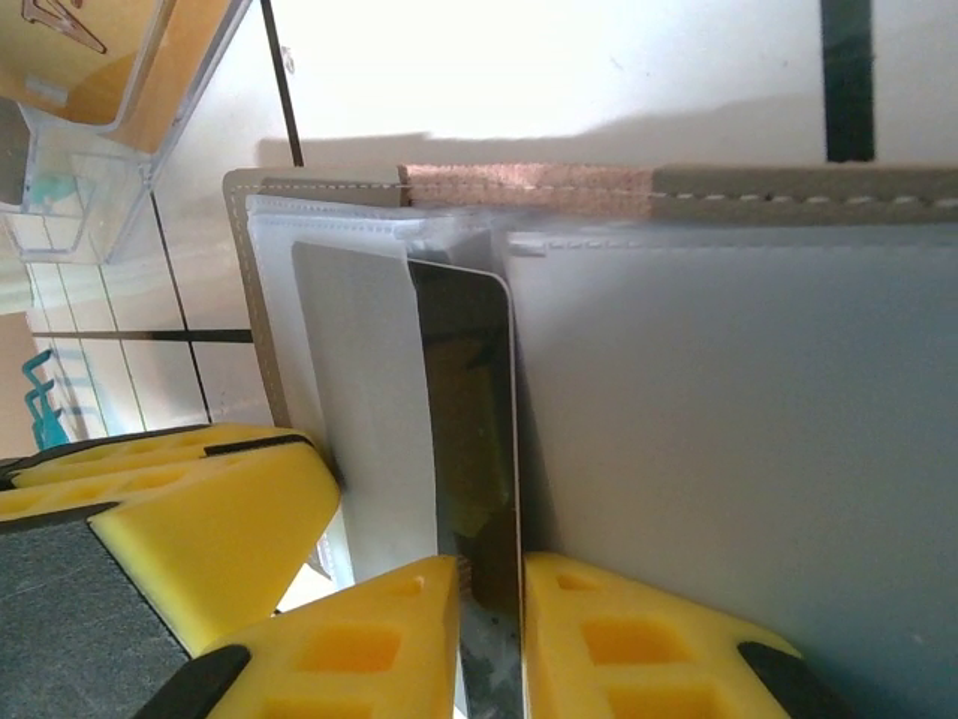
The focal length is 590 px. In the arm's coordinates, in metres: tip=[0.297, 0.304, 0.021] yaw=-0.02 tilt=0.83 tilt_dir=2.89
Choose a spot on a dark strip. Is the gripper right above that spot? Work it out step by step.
Dark strip: pixel (849, 74)
Going straight down, the gripper lands at: (491, 584)
Error right in the image ≈ 0.039 m
Error up in the image ≈ 0.069 m
Image right, in the arm's axes = (cos(yaw), sin(yaw)) = (cos(-0.02), sin(-0.02)) = (1.000, -0.020)
Image up, in the arm's axes = (-sin(yaw), cos(yaw)) = (0.020, 1.000)
Move = error right * image right + error up * image up = 0.039 * (1.000, -0.020) + 0.069 * (0.020, 1.000) = (0.040, 0.068) m
Goal = tip + move = (0.297, 0.304) + (0.040, 0.068) = (0.337, 0.372) m
Distance to move = sqrt(0.040^2 + 0.068^2) = 0.079 m
Lined up (within 0.02 m)? 0.079 >= 0.02, so no
